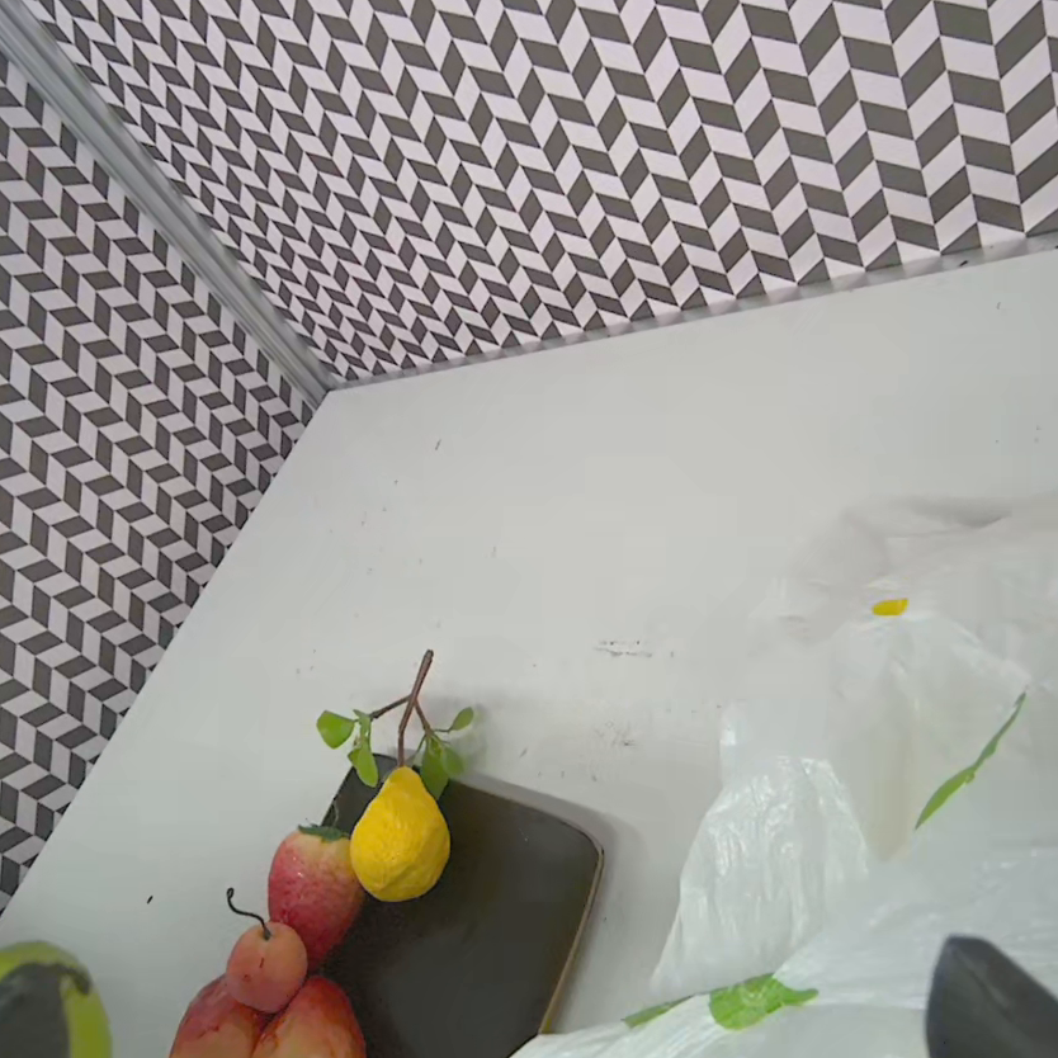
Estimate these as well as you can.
1. A horizontal line sweeps up the photo from the bottom edge. Which of the strawberry at column 313, row 893 or the red-yellow fruit at column 212, row 1054 does it touch first?
The red-yellow fruit
2. Should someone behind the camera, looking the same way, grab the red-yellow fruit at column 212, row 1054 with their right or left hand if they want to reach across their body?
Right
3. To push the strawberry at column 313, row 893 out of the shot without it ever being centred, should the camera turn left or right?
Right
